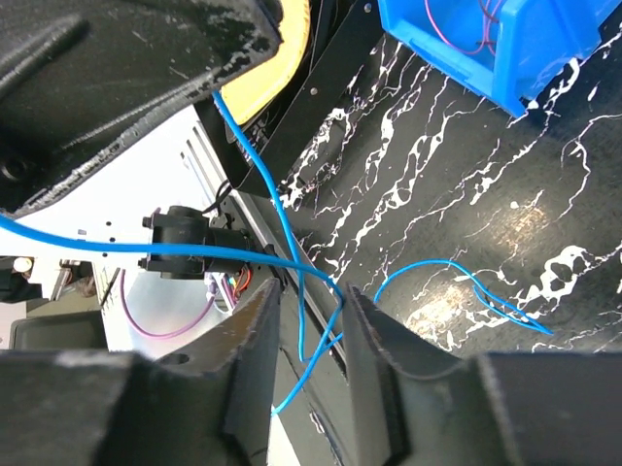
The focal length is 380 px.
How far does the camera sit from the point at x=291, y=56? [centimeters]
approximately 42.8 centimeters
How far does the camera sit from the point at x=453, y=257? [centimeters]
approximately 33.8 centimeters
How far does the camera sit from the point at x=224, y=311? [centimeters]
approximately 57.6 centimeters
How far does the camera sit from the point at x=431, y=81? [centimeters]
approximately 37.4 centimeters
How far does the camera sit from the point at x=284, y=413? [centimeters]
approximately 45.9 centimeters
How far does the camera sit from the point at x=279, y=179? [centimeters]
approximately 48.1 centimeters
